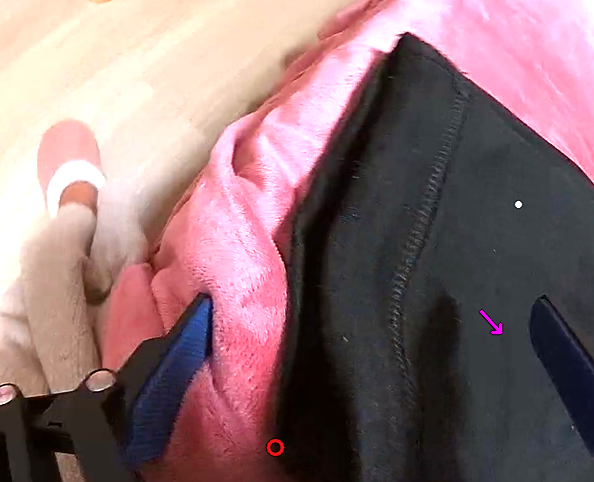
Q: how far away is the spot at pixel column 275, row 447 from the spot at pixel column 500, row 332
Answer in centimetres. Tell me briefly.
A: Just about 9.7 centimeters.
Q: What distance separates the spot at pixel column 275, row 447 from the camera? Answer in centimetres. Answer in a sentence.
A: It's roughly 11.5 centimeters from the lens.
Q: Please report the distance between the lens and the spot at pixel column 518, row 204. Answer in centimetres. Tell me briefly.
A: Roughly 16.1 centimeters from the viewpoint.
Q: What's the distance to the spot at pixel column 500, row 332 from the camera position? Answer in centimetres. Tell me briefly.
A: Approximately 14.2 centimeters.
